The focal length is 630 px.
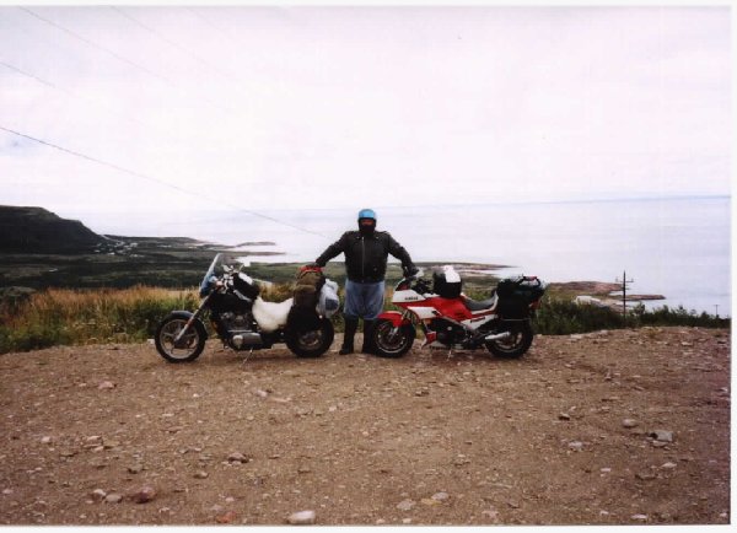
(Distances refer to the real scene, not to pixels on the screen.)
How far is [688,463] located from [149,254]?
841 inches

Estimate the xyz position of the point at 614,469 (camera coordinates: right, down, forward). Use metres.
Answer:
(1.66, 1.37, 4.22)

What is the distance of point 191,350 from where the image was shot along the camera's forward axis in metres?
7.23

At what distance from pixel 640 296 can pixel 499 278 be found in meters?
5.37

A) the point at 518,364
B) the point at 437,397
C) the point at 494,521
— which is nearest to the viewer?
the point at 494,521

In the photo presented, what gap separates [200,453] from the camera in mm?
4504

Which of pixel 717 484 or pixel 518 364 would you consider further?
pixel 518 364

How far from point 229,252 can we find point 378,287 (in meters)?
1.91

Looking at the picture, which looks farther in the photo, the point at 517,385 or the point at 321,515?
the point at 517,385

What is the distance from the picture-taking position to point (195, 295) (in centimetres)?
1191

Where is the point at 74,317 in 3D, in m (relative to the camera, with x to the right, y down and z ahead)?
(-4.99, 0.86, 10.62)

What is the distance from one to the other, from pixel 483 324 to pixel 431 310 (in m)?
0.63

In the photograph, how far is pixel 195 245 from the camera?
794 inches

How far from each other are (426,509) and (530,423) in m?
1.69

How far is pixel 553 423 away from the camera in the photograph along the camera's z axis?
5117mm

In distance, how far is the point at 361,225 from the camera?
752 centimetres

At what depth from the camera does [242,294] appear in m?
7.31

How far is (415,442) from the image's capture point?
4.70m

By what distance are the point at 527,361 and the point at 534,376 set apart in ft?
2.23

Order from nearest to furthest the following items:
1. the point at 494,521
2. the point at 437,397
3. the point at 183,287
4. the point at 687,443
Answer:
the point at 494,521
the point at 687,443
the point at 437,397
the point at 183,287

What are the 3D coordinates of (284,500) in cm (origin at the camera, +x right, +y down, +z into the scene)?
(-51, 143, 382)

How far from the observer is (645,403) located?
5.61 meters

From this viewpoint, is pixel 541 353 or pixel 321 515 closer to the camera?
pixel 321 515
